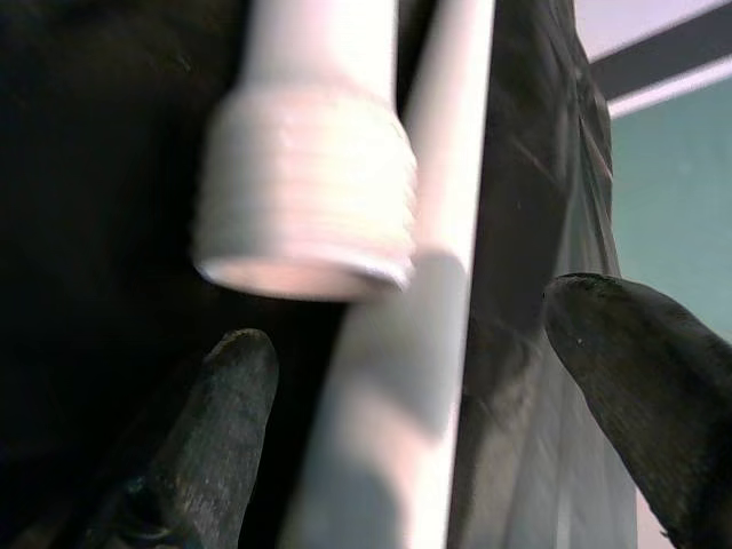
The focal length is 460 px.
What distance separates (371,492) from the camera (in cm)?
9.9

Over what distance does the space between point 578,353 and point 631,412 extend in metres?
0.01

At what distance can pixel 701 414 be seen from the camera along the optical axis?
0.202 feet

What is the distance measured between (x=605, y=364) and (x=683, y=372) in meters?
0.02

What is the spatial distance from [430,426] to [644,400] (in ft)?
0.16

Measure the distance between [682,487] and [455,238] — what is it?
0.254 feet

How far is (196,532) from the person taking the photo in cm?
6.1

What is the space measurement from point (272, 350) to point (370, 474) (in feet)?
0.11

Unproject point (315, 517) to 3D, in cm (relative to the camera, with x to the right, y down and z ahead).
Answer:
(-1.1, 5.2, 9.7)

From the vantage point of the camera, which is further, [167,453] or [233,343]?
[233,343]

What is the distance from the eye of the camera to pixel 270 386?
9.5cm

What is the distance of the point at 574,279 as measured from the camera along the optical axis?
0.09 m

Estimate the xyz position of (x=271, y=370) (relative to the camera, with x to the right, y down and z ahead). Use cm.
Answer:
(-2.0, 2.1, 9.6)

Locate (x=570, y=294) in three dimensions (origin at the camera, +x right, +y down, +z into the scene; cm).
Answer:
(4.1, 0.5, 9.2)

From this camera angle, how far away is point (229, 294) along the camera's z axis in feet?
0.35

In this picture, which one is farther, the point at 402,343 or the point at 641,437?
the point at 402,343

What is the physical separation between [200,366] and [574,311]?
0.07 m

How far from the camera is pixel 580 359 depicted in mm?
87

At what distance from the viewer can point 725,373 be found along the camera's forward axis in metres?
0.06

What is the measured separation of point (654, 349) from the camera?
7.0 cm

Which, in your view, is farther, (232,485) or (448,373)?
(448,373)
